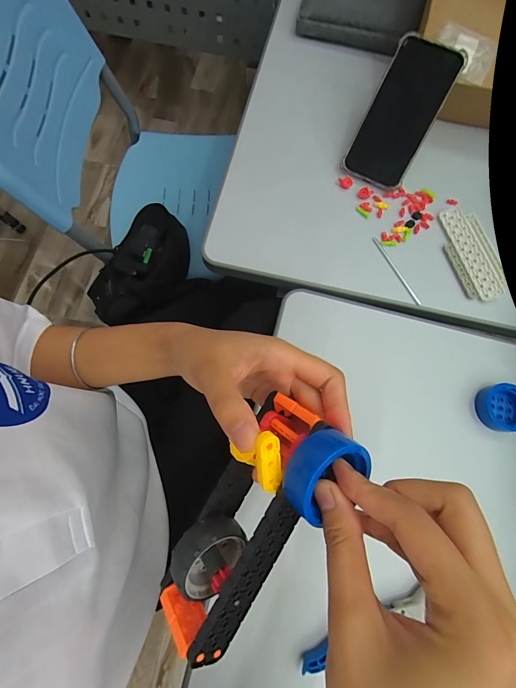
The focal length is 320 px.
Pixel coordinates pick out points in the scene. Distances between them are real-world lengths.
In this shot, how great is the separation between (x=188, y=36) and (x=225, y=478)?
135.8 cm

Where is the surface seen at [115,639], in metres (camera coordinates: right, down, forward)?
(-0.094, 0.195, 0.211)

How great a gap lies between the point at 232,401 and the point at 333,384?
0.233 ft

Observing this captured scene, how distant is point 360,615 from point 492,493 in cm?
28.8

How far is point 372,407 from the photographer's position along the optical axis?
375mm

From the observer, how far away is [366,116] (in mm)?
413

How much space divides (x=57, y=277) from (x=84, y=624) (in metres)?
1.012

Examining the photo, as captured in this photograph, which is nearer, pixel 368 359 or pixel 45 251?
pixel 368 359

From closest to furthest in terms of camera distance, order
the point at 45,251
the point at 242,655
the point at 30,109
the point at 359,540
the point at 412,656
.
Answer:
1. the point at 412,656
2. the point at 359,540
3. the point at 242,655
4. the point at 30,109
5. the point at 45,251

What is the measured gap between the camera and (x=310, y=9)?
1.579 feet

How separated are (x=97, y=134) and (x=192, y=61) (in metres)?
0.569

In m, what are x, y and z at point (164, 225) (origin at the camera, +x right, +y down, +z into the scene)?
(-0.196, -0.248, 0.670)

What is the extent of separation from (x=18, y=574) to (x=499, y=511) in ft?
1.334

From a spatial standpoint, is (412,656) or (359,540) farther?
(359,540)

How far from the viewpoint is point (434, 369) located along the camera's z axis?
35.9cm

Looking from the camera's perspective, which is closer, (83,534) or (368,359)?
(83,534)

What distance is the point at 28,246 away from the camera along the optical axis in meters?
1.112

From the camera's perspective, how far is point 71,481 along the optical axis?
0.699 ft

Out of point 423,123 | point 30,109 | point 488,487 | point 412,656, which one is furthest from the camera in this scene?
point 30,109

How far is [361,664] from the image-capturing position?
0.121 m

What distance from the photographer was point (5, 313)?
28.3cm

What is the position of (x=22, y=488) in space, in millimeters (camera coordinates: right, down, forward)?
(-136, 83, 184)

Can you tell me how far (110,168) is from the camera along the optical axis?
120.2cm
